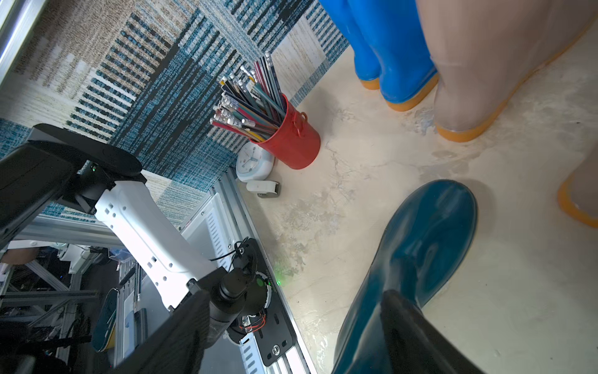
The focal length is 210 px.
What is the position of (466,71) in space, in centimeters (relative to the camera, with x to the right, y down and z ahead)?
(15.9, -9.8, 19.4)

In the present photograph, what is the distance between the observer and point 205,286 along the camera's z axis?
280mm

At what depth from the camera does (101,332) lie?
3.535ft

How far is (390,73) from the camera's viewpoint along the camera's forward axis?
29.6 centimetres

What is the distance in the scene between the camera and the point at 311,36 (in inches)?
18.52

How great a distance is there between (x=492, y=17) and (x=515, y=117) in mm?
177

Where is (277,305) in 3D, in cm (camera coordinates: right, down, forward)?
(-3.2, 19.5, 36.5)

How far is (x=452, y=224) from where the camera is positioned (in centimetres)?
24.4

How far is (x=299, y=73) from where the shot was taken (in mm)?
510

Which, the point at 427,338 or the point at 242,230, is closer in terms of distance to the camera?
the point at 427,338

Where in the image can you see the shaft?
[420,245]

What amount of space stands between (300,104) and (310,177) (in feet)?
0.613

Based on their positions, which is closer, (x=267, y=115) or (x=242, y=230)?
(x=267, y=115)

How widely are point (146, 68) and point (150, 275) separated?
32.5cm

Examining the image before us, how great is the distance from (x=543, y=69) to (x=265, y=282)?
494mm

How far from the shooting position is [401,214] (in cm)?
27.1

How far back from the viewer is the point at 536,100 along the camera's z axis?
10.27 inches

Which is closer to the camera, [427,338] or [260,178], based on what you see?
[427,338]
